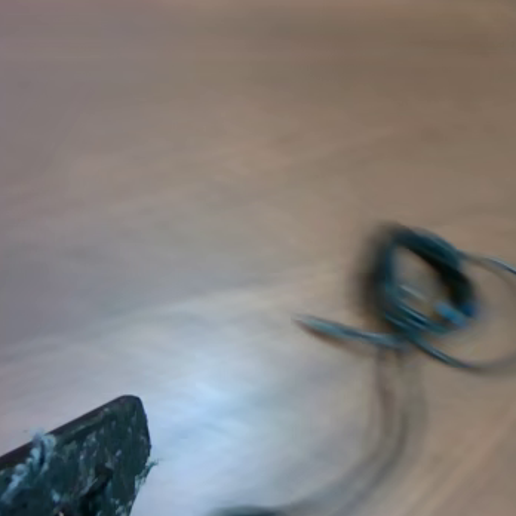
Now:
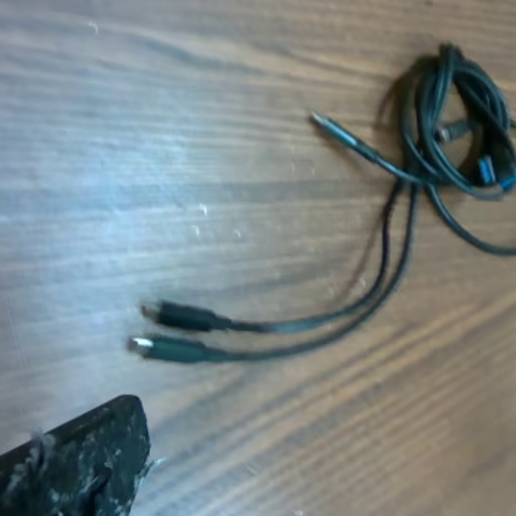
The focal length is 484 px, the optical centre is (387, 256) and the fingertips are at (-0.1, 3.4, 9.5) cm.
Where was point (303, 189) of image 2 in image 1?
[304, 378]
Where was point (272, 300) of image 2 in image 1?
[307, 479]
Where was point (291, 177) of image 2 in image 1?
[291, 372]
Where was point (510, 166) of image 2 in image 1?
[468, 298]
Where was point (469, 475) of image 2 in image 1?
out of view
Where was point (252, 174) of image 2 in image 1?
[261, 381]
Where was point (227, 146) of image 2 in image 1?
[235, 366]
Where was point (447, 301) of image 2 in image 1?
[462, 426]
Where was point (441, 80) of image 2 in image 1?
[392, 251]
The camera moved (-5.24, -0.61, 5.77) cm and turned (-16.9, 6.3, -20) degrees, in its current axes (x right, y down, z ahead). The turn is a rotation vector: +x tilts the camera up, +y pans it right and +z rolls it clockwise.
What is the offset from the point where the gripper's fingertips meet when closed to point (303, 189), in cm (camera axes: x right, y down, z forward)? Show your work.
In image 1: (304, 378)
Lens distortion: small
With the camera's turn undone = (304, 378) rotated by (16.9, -6.3, 20) degrees = (238, 192)
Disparity in x = 238 - 303 = -65 px
Pixels from centre = 238 - 387 = -149 px
Depth = (focal length * move right - pixels from centre * move ahead) / disparity = (484 * (-5.24) - (-149) * 5.77) / (-65) = (-2536.16 - (-859.73)) / (-65) = -1676.43 / (-65) = 25.8 cm
Right of the camera = (x - centre x) * depth / focal length = (303 - 387) * 25.8 / 484 = -4.5 cm
Down from the camera = (y - centre y) * depth / focal length = (189 - 256) * 25.8 / 484 = -3.6 cm
Offset = (right, down, depth) - fingertips = (-4.5, -3.6, 25.8) - (-0.1, 3.4, 9.5) = (-4.4, -7.0, 16.3) cm
Between the fingers? no
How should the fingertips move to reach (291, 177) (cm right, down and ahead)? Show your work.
In image 1: (291, 372)
Lens distortion: small
With the camera's turn undone = (291, 372) rotated by (16.9, -6.3, 20) degrees = (227, 181)
Disparity in x = 227 - 291 = -64 px
Pixels from centre = 227 - 387 = -160 px
Depth = (focal length * move right - pixels from centre * move ahead) / disparity = (484 * (-5.24) - (-160) * 5.77) / (-64) = (-2536.16 - (-923.2)) / (-64) = -1612.96 / (-64) = 25.2 cm
Right of the camera = (x - centre x) * depth / focal length = (291 - 387) * 25.2 / 484 = -5.0 cm
Down from the camera = (y - centre y) * depth / focal length = (177 - 256) * 25.2 / 484 = -4.1 cm
Offset = (right, down, depth) - fingertips = (-5.0, -4.1, 25.2) - (-0.1, 3.4, 9.5) = (-4.9, -7.5, 15.7) cm
Between the fingers? no
